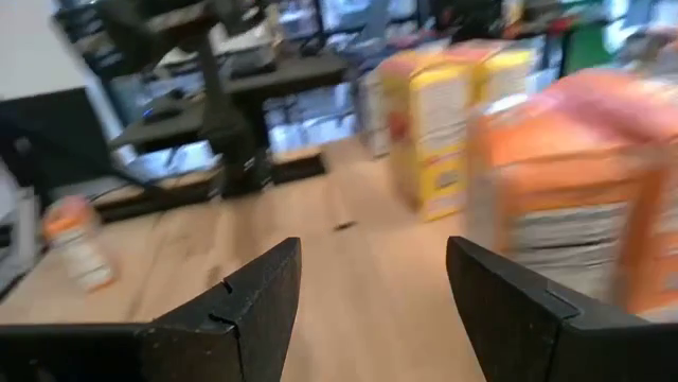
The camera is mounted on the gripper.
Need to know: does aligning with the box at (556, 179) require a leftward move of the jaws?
no
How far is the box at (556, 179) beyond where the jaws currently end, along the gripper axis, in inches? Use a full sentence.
Moving straight along its axis, the tool tip reaches the level of the box at (556, 179) after 0.8 in.
